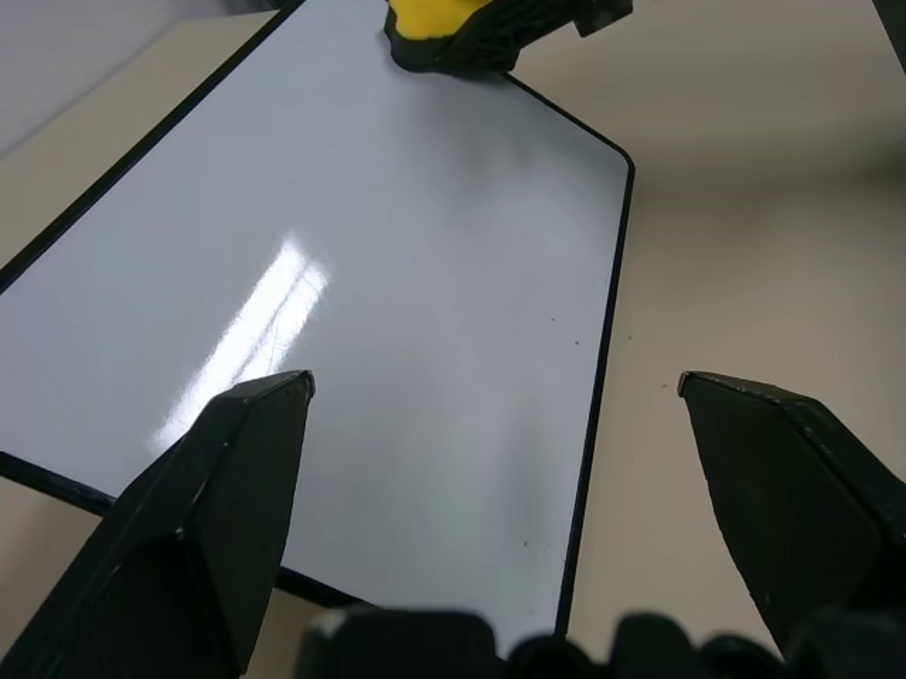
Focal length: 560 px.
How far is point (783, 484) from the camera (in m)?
0.073
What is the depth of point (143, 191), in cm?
17.0
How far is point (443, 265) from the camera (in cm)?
23.0
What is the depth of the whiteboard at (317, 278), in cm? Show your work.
Actual size ≈ 19.1 cm
Opposite edges: (106, 191), (594, 392)
Apparent size = √((594 - 106)² + (392 - 191)²) = 528 px
Distance from the camera = focal length · actual size / apparent size = 560 · 19.1 / 528 = 20.3 cm
